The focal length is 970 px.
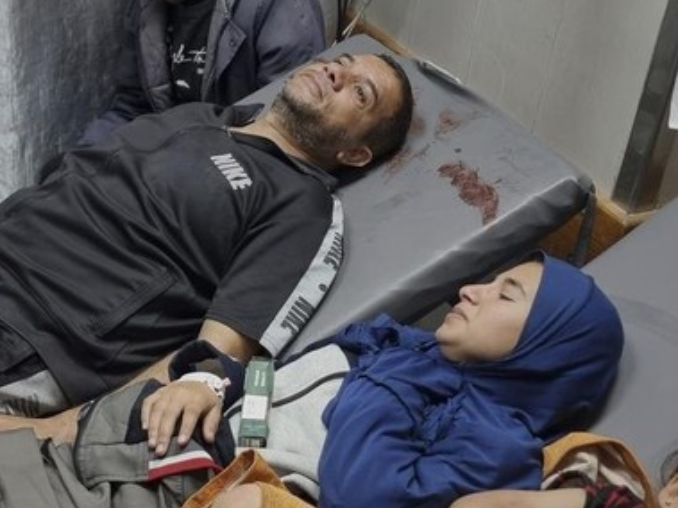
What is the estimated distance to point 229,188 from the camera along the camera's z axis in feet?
5.32

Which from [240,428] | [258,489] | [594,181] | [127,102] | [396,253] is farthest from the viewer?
[127,102]

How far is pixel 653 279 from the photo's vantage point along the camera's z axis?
1.43 metres

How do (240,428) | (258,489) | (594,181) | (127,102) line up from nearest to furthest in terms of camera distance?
(258,489) → (240,428) → (594,181) → (127,102)

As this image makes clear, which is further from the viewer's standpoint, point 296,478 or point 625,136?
point 625,136

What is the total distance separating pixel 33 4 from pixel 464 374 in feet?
4.75

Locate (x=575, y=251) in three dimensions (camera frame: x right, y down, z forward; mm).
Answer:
(418, -5, 1785)

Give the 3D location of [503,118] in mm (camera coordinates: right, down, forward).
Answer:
(296, -245, 1802)

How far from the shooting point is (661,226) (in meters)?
1.49

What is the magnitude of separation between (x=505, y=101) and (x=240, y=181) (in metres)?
0.78

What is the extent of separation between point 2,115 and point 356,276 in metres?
1.11

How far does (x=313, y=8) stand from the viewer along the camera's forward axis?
7.24 ft

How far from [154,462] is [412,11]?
1543mm

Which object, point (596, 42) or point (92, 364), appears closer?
point (92, 364)

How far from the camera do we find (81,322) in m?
1.49

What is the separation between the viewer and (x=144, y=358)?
1.53 metres

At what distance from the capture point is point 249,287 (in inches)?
59.6

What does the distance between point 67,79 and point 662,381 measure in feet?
5.25

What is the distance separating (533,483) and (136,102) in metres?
1.49

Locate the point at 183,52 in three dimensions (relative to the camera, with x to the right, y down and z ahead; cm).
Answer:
(-36, -46, 222)

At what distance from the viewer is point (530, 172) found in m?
1.67

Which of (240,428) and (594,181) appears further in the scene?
(594,181)

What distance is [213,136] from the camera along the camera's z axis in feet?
5.74
